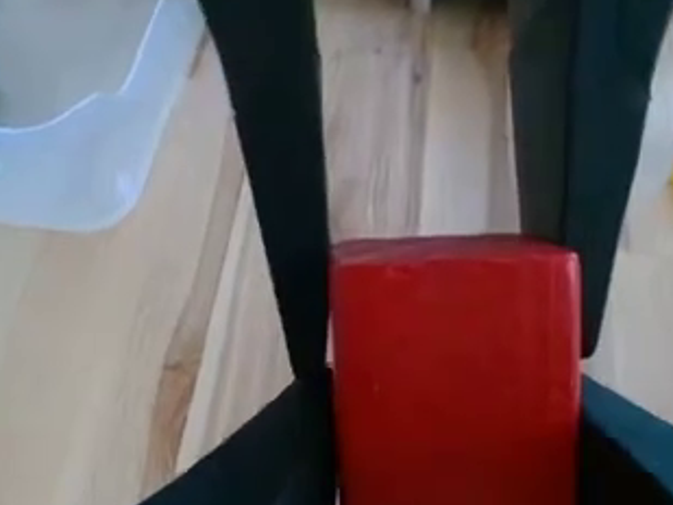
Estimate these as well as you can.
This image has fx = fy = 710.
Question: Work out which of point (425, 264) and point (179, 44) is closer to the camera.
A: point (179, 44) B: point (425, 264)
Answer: B

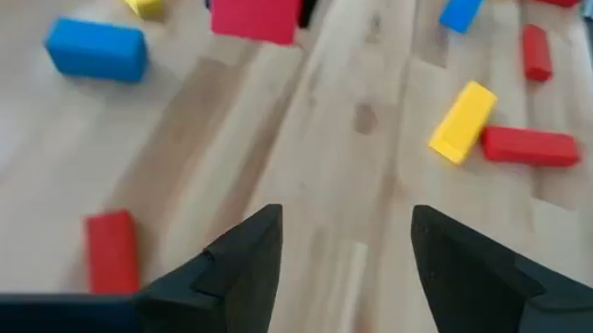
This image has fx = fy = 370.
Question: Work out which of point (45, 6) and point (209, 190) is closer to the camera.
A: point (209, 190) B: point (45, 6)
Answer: A

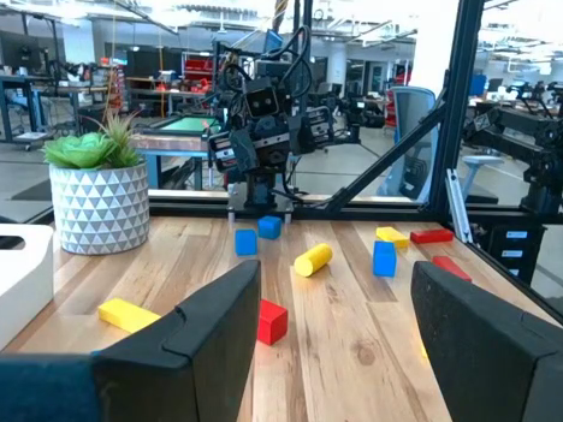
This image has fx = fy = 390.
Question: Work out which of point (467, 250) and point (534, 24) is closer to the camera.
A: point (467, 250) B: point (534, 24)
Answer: A

